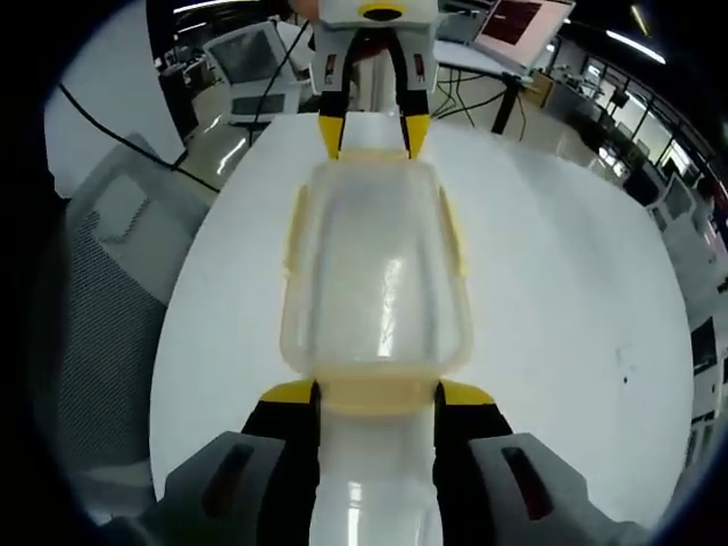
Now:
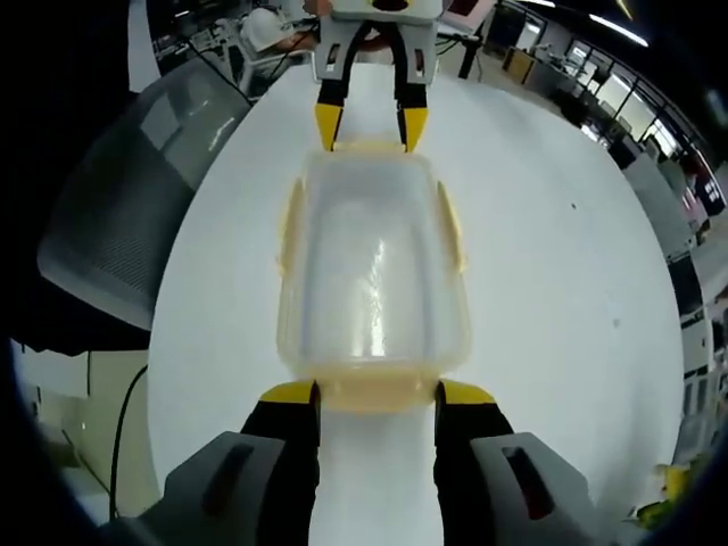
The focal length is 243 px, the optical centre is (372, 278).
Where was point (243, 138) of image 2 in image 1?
[188, 300]
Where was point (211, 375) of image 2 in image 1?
out of view
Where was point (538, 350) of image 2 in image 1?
out of view
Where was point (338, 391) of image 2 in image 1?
moved
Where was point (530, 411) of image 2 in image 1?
out of view
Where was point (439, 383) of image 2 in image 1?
on the gripper
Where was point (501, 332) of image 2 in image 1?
out of view
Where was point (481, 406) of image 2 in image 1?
on the gripper
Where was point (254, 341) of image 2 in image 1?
out of view
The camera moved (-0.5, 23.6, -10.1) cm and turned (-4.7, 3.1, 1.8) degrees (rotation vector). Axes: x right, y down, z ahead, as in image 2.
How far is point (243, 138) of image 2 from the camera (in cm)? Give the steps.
Same point in image 1: (188, 300)
Lens distortion: too large to triangulate
Depth ≈ 29.8 cm
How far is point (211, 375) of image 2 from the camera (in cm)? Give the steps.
Same point in image 1: out of view, so can't triangulate
Depth ≈ 17.1 cm
